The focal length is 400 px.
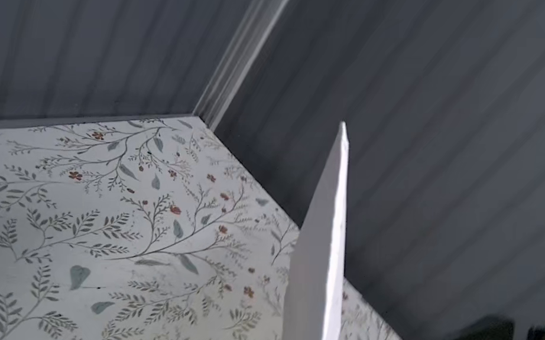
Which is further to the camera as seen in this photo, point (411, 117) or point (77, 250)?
point (411, 117)

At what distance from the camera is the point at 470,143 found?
59.5 centimetres

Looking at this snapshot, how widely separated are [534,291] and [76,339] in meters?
0.621

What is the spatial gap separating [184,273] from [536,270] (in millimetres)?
519

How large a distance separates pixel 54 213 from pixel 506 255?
62.3 centimetres

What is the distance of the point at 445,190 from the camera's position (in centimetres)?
62.2

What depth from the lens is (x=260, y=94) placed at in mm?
785

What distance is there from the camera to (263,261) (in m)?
0.599

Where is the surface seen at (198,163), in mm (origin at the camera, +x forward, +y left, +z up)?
(689, 121, 5)

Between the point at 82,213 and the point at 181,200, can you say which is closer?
the point at 82,213

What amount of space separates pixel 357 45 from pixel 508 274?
0.422 meters

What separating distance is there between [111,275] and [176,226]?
124 mm

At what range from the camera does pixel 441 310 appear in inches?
25.39

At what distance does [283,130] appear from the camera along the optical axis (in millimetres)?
769

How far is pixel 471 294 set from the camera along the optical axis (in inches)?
24.28

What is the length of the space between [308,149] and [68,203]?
16.01 inches

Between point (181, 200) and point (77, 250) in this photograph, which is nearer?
point (77, 250)

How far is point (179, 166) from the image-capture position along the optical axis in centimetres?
65.3

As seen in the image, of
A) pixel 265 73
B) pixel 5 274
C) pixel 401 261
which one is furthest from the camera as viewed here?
pixel 265 73

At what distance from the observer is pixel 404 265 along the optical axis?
673 millimetres

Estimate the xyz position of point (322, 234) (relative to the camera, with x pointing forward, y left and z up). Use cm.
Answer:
(10.9, -1.4, -1.7)

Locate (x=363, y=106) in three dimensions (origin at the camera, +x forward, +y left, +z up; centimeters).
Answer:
(67.9, -15.7, 9.7)

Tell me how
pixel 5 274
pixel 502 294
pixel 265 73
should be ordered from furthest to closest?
pixel 265 73 → pixel 502 294 → pixel 5 274
